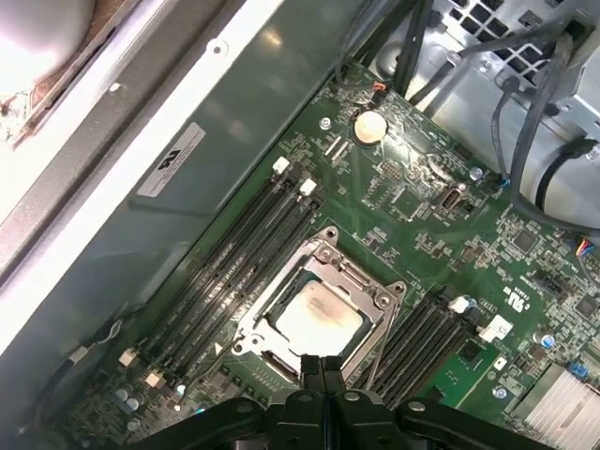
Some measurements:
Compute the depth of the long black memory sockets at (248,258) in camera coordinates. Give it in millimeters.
Around 234 mm.
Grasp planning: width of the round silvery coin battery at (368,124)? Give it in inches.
The round silvery coin battery at (368,124): about 0.9 in.
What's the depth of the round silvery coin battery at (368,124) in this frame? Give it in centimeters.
Somewhere near 23.0 cm.
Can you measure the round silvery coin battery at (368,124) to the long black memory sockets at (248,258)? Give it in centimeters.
Around 11.2 cm, point to point.
